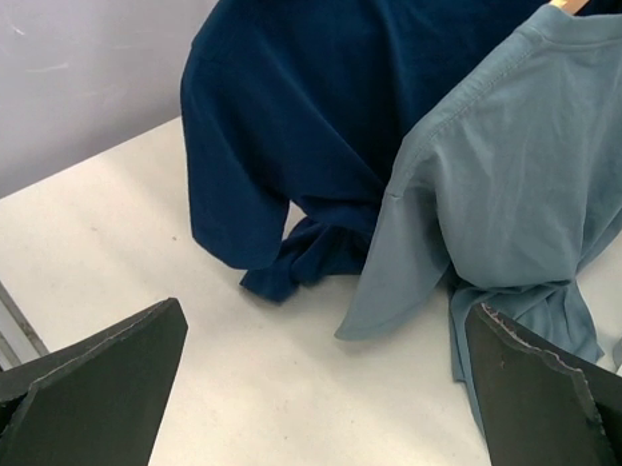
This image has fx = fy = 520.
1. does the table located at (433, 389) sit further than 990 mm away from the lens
no
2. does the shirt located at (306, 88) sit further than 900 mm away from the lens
no
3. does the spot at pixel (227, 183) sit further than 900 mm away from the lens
no
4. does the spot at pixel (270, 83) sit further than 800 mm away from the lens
no
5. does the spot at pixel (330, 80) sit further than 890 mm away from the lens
no
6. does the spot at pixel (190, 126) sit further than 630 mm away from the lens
no
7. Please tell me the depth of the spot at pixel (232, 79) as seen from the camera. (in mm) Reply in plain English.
The distance from the camera to the spot at pixel (232, 79) is 425 mm.
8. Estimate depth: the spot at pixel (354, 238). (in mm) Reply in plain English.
The spot at pixel (354, 238) has a depth from the camera of 657 mm.
